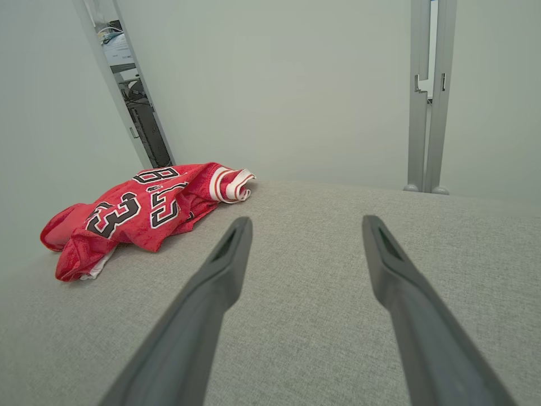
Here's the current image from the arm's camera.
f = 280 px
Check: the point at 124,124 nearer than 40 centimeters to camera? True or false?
false
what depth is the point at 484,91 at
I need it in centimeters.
about 50.4 centimeters
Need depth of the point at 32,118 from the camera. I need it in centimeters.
about 73.4 centimeters
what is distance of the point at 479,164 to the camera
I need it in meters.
about 0.568 meters
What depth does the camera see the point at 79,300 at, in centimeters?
about 35.2 centimeters
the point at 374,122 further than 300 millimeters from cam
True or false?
true
